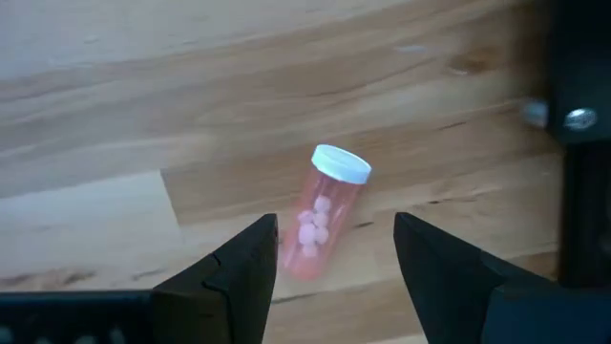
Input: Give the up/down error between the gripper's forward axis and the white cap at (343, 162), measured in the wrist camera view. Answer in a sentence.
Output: The gripper-frame vertical offset from the gripper line to the white cap at (343, 162) comes out to 0.6 centimeters up.
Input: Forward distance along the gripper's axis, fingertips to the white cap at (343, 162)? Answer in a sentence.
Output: The approach depth from the fingertips to the white cap at (343, 162) is about 5.1 centimeters.
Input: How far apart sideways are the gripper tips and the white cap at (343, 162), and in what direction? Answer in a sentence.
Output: Relative to the jaws, the side-to-side position of the white cap at (343, 162) is 0.5 centimeters to the right.
